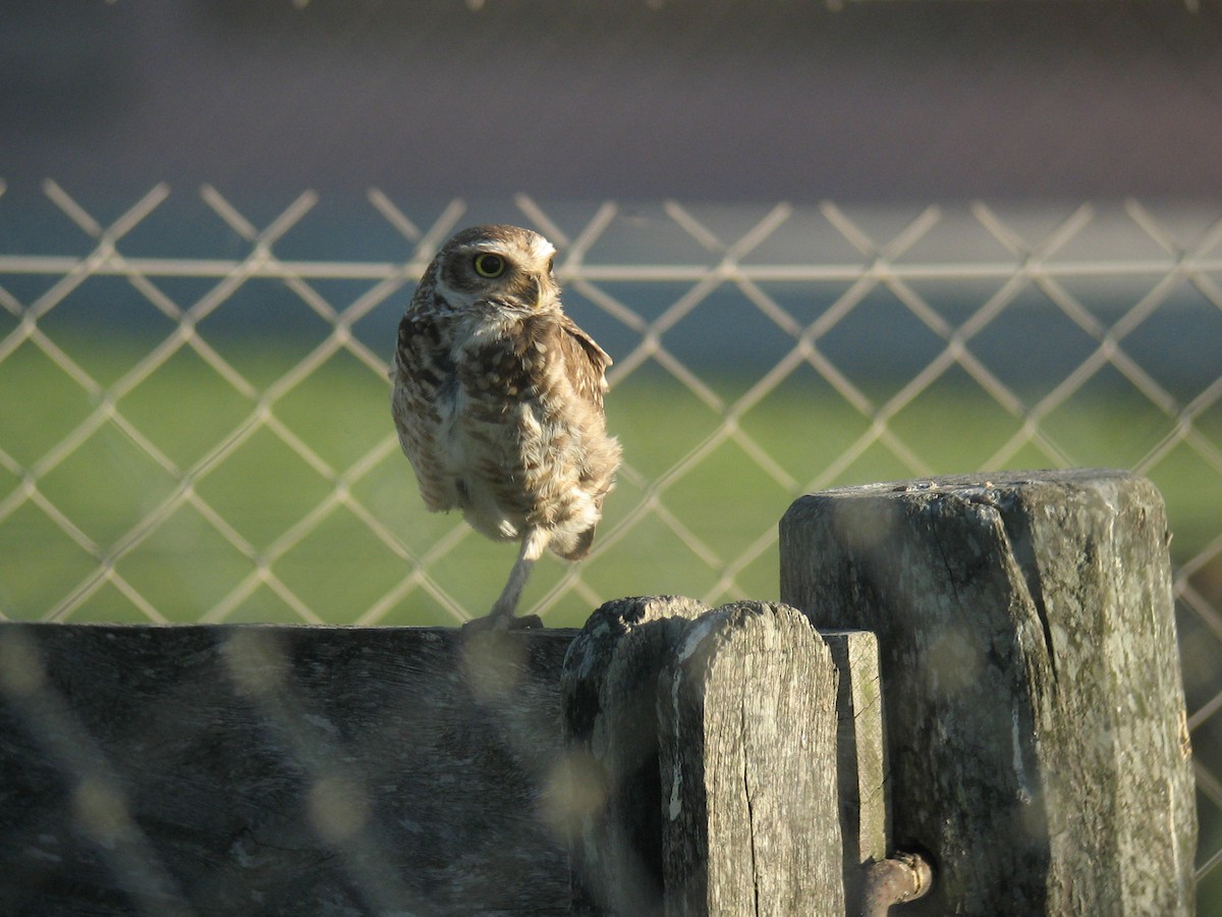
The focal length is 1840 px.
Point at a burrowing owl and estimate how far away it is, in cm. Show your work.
Location: (505, 402)
Opposite edges: (468, 230), (538, 623)
Span in pixels = sqrt((538 - 468)^2 + (623 - 230)^2) = 399 px
Actual span: about 22.0 cm
Distance = focal length * actual span / span in pixels = 1840 * 22.0 / 399 = 101.5 cm
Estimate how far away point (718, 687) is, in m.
0.585
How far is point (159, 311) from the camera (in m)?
1.129
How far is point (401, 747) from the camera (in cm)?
64.4
